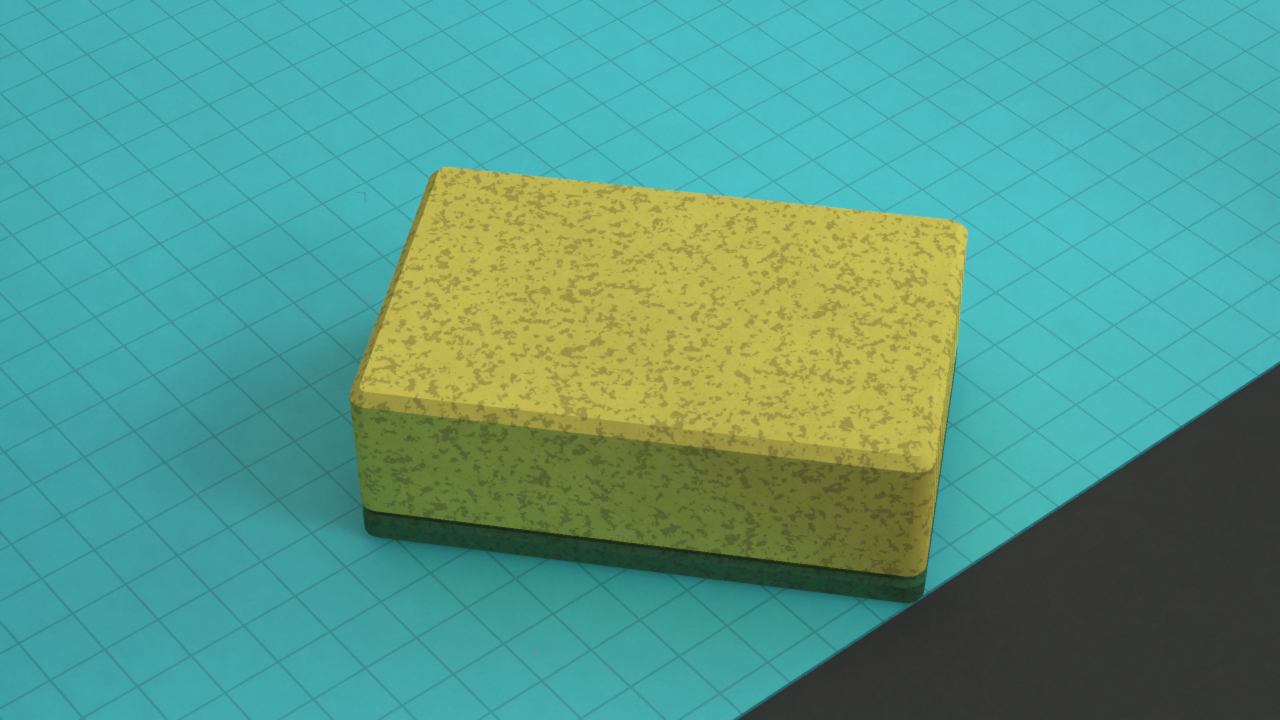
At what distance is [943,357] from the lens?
0.485 m

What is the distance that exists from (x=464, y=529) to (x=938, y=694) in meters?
0.091

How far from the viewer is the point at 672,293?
497 mm

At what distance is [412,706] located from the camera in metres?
0.474

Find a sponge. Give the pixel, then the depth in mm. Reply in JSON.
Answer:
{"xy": [664, 383], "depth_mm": 480}

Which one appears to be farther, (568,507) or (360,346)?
(360,346)

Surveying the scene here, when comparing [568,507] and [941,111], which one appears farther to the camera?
[941,111]

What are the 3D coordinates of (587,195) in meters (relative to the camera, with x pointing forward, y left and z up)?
(0.518, 0.010, 0.031)

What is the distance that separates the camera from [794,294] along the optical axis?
1.628 feet

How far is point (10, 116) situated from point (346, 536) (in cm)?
15.1

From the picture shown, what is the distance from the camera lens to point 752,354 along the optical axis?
0.485m

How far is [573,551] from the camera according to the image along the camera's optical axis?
49.5cm

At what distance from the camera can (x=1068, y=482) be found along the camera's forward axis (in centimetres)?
51.1

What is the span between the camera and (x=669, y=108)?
1.953 ft

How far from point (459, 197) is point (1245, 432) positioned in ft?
0.512

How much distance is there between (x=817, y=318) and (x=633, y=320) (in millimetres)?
33

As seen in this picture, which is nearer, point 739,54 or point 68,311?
point 68,311

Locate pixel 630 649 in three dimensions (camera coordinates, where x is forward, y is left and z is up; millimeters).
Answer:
(483, 2, -51)
